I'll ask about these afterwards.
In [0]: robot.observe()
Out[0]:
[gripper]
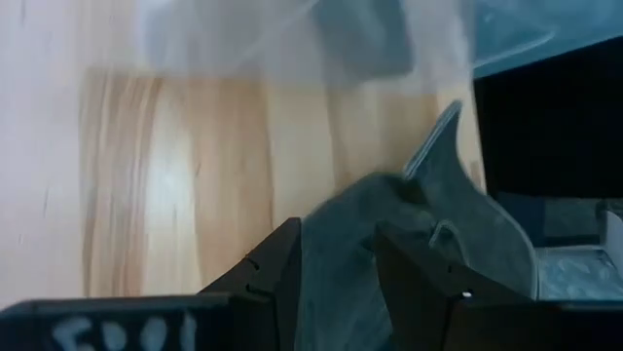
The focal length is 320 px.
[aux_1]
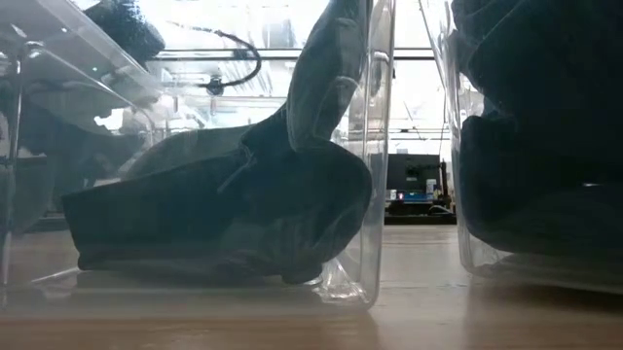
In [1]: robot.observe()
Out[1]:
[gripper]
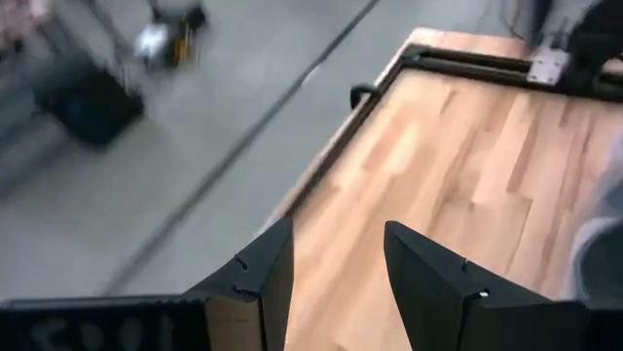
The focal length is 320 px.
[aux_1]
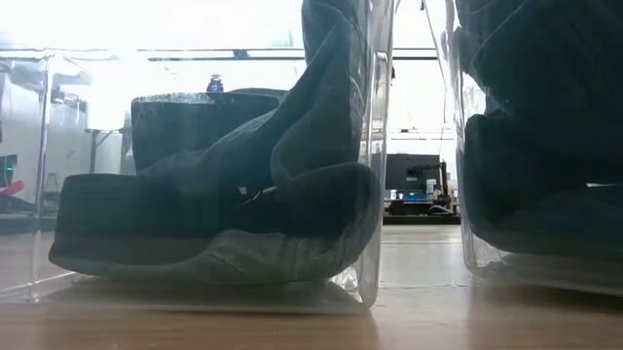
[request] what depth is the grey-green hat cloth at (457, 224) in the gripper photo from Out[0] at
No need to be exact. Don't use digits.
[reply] twenty-four centimetres
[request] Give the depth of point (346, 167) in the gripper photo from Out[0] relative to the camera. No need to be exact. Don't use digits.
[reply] nineteen centimetres
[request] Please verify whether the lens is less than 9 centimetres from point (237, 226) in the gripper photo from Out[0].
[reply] no
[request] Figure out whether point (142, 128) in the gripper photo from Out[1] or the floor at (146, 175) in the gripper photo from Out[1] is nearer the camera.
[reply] the floor at (146, 175) in the gripper photo from Out[1]
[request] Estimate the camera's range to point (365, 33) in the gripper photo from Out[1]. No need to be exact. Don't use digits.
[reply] two hundred forty-three centimetres
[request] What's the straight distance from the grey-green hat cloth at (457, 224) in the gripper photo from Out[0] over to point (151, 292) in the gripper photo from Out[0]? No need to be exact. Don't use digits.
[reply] twenty-one centimetres
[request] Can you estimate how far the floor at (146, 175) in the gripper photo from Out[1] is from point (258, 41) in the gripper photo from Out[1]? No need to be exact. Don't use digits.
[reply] one hundred fifty centimetres
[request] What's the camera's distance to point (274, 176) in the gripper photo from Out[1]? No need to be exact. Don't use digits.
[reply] one hundred eighty-three centimetres
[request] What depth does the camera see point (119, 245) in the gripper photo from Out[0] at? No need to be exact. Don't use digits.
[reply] twelve centimetres
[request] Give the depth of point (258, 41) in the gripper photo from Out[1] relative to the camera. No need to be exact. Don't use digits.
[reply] two hundred seventy-eight centimetres
